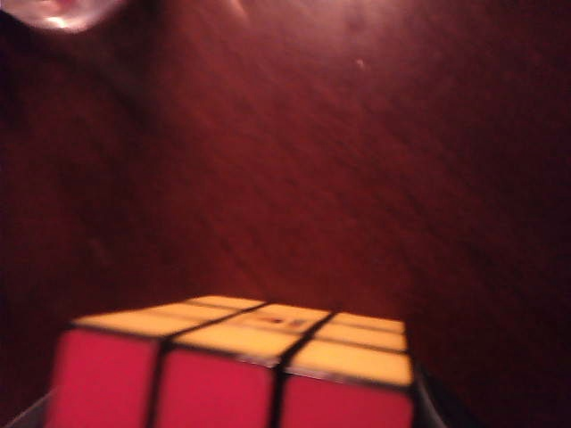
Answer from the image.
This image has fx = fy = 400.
How far is the cube at (x=242, y=366) from where the fingertips are?
A: 39 millimeters B: 21 millimeters C: 6 millimeters D: 11 millimeters
A
